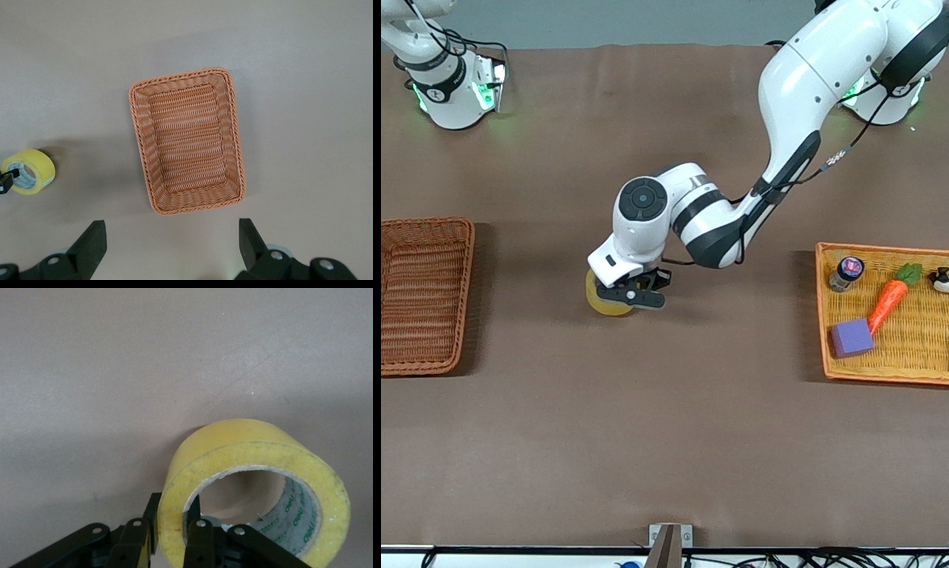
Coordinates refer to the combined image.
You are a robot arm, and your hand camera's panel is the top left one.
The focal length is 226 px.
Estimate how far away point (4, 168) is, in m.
0.56
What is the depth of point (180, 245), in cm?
66.3
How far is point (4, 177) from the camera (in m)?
0.52
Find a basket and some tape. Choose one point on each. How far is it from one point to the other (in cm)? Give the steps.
Basket: pixel (186, 140), depth ≈ 60.2 cm
Tape: pixel (29, 170), depth ≈ 57.6 cm
Gap across the image ≈ 41.3 cm
Depth gap = 60.2 − 57.6 = 2.6 cm
Total distance = √(gap across the image² + depth gap²) = √(41.3² + 2.6²) = 41.4 cm
